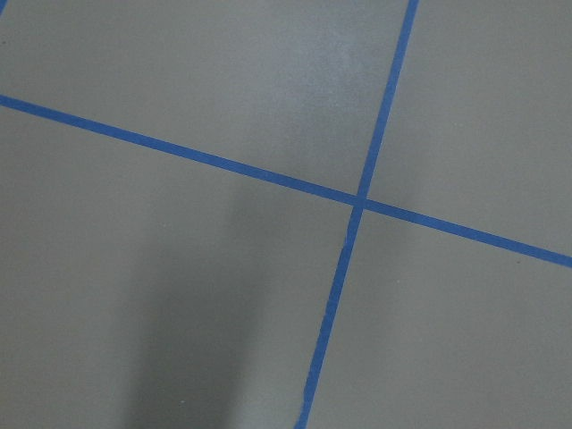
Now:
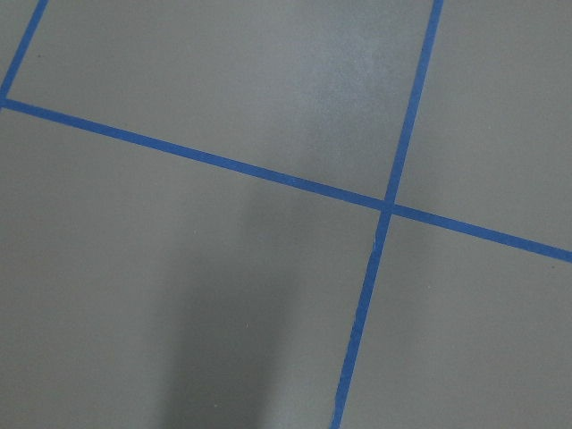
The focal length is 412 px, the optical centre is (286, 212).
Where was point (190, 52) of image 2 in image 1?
[163, 42]
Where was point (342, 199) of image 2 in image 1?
[315, 194]
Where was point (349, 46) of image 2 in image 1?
[324, 40]
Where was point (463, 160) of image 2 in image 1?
[434, 157]
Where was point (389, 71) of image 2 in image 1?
[363, 66]
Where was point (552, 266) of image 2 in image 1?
[518, 262]
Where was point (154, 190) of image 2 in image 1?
[124, 182]
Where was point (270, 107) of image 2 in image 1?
[244, 100]
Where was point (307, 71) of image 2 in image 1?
[281, 65]
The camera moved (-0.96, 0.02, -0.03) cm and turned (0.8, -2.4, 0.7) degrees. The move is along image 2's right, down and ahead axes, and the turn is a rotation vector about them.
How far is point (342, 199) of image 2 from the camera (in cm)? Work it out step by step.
Match in image 1: (315, 194)
Lens distortion: small
Corrected for the turn = (315, 194) rotated by (-0.8, 2.4, -0.7) degrees = (332, 199)
Disparity in x = 332 − 342 = -10 px
Pixels from centre = 332 − 286 = 46 px
Depth = (focal length × move right − pixels from centre × move ahead) ÷ disparity = (412 × (-0.96) − 46 × (-0.03)) ÷ (-10) = (-395.52 − (-1.38)) ÷ (-10) = -394.14 ÷ (-10) = 39.4 cm
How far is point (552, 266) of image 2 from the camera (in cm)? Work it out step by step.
Match in image 1: (518, 262)
Lens distortion: small
Corrected for the turn = (518, 262) rotated by (-0.8, 2.4, -0.7) degrees = (542, 266)
Disparity in x = 542 − 552 = -10 px
Pixels from centre = 542 − 286 = 256 px
Depth = (focal length × move right − pixels from centre × move ahead) ÷ disparity = (412 × (-0.96) − 256 × (-0.03)) ÷ (-10) = (-395.52 − (-7.68)) ÷ (-10) = -387.84 ÷ (-10) = 38.8 cm
